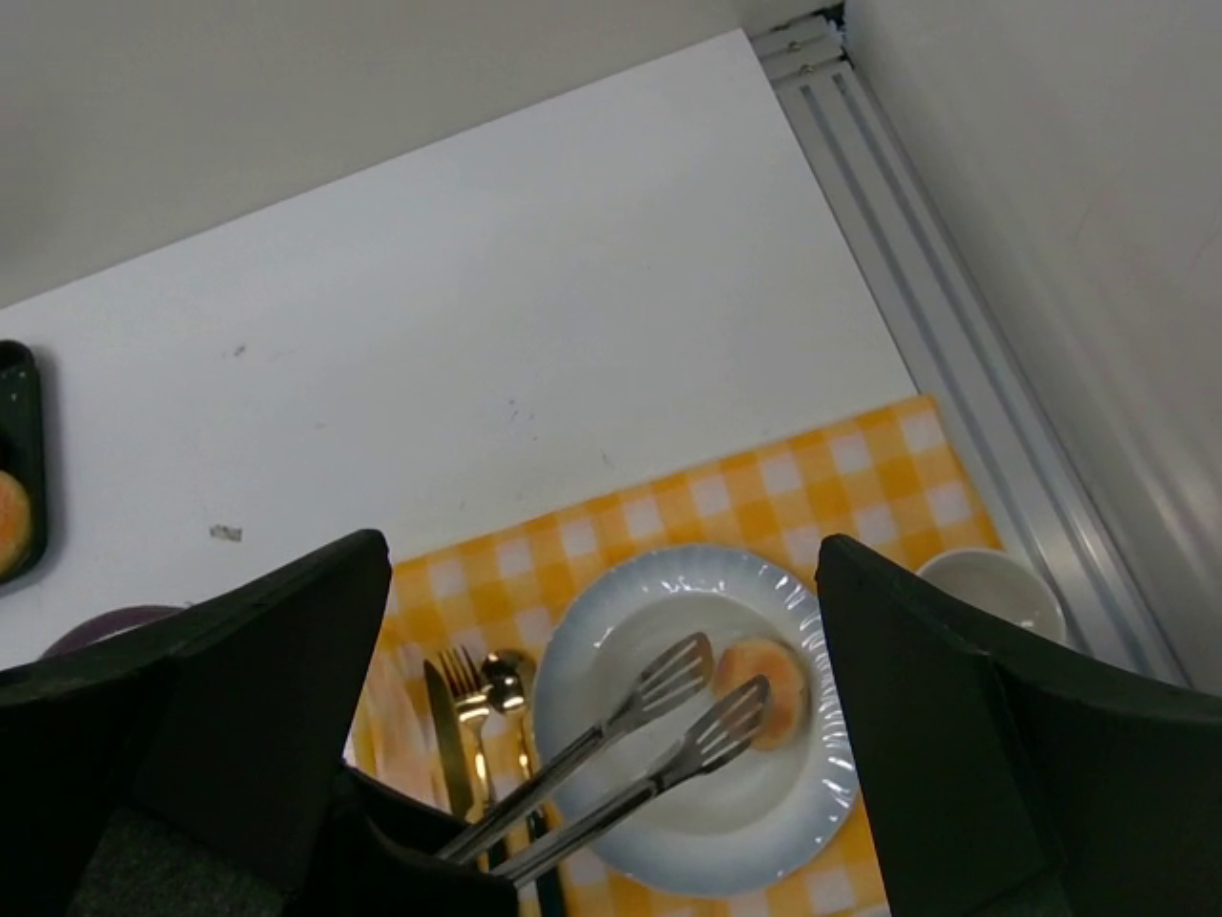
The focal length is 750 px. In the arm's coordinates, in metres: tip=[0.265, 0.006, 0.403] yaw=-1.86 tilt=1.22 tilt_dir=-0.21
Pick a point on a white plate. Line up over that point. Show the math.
White plate: pixel (736, 830)
Where the gripper would land: (732, 665)
Gap right in the image ≈ -0.003 m
Gap up in the image ≈ -0.094 m
Image right, in the arm's axes = (cos(yaw), sin(yaw)) = (cos(-1.86), sin(-1.86)) = (-0.285, -0.958)
Image up, in the arm's axes = (-sin(yaw), cos(yaw)) = (0.958, -0.285)
Move = gap right × image right + gap up × image up = -0.003 × (-0.285, -0.958) + (-0.094) × (0.958, -0.285) = (-0.089, 0.030) m
Goal = tip + move = (0.265, 0.006) + (-0.089, 0.030) = (0.176, 0.036) m
Length of the move = √((-0.089)² + 0.030²) = 0.094 m
Lined up to begin with (within 0.02 m)? 0.094 ≥ 0.02, so no
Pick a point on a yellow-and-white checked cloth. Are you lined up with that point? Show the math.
Yellow-and-white checked cloth: pixel (875, 476)
Where the gripper would land: (732, 665)
Gap right in the image ≈ 0.099 m
Gap up in the image ≈ 0.126 m
Image right, in the arm's axes = (cos(yaw), sin(yaw)) = (cos(-1.86), sin(-1.86)) = (-0.285, -0.958)
Image up, in the arm's axes = (-sin(yaw), cos(yaw)) = (0.958, -0.285)
Move = gap right × image right + gap up × image up = 0.099 × (-0.285, -0.958) + 0.126 × (0.958, -0.285) = (0.092, -0.131) m
Goal = tip + move = (0.265, 0.006) + (0.092, -0.131) = (0.357, -0.125) m
Length of the move = √(0.092² + (-0.131)²) = 0.160 m
Lined up (within 0.02 m)? 0.160 ≥ 0.02, so no
